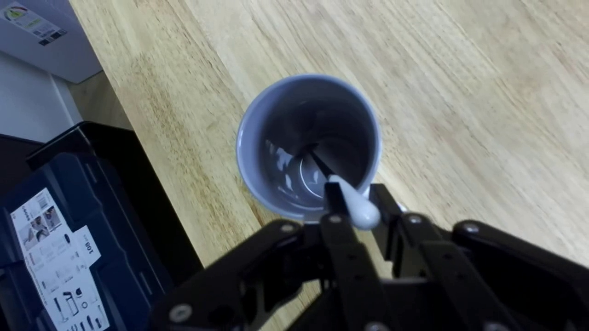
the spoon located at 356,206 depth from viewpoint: 151 mm.
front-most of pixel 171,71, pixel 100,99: Pixel 171,71.
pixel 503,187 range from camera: 281 mm.
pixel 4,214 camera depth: 656 mm.
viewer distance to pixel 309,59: 333 mm.
